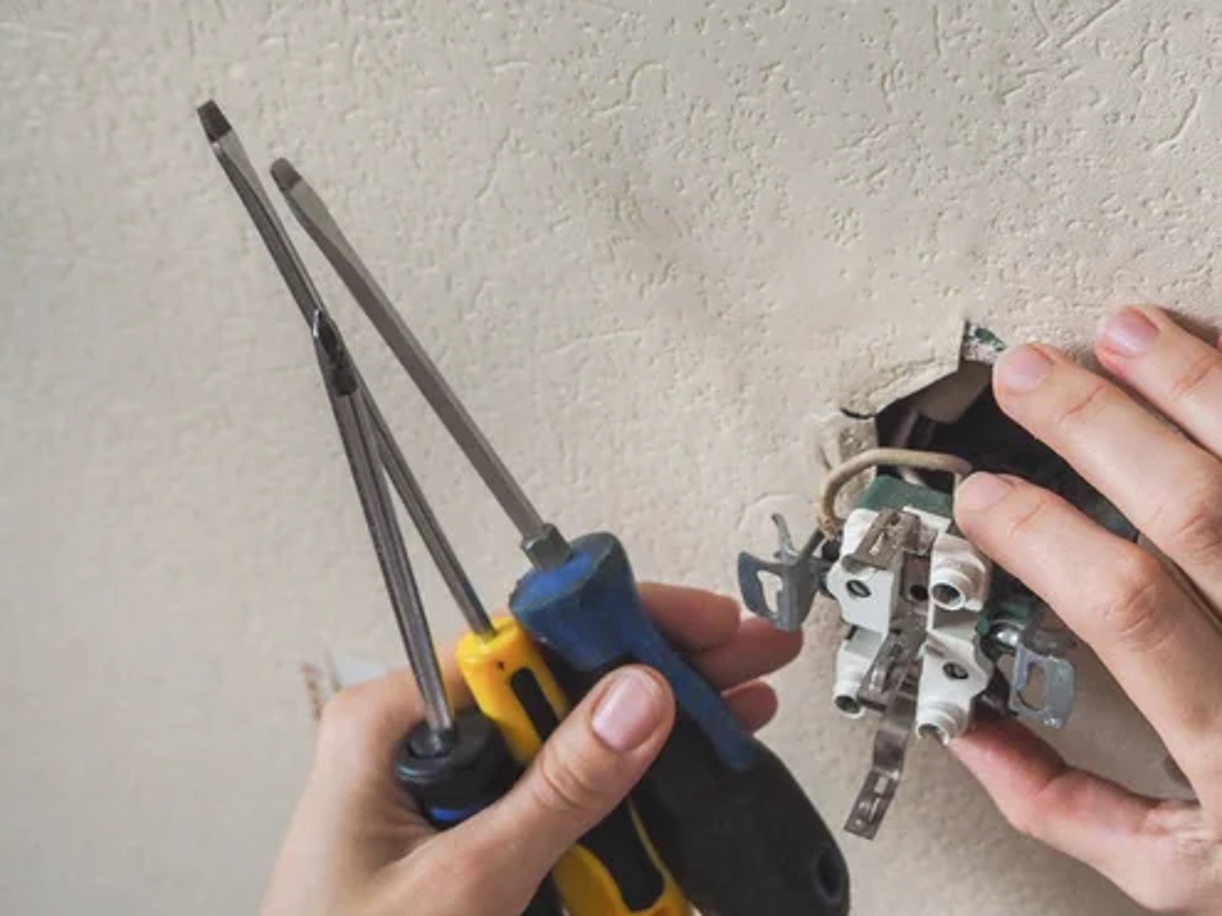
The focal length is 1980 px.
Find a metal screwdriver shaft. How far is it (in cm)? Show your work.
Pixel: (312, 304)
Edge pixels: (203, 107), (485, 630)
Size in pixels = sqrt((485 - 203)^2 + (630 - 107)^2) = 594 px
Physical size: about 12.6 cm
Distance = focal length * physical size / size in pixels = 1980 * 12.6 / 594 = 42.0 cm
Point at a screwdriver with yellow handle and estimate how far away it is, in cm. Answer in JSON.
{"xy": [524, 717], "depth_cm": 48.2}
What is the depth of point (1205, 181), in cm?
42.4
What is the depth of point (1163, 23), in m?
0.404
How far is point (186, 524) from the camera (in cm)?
57.5
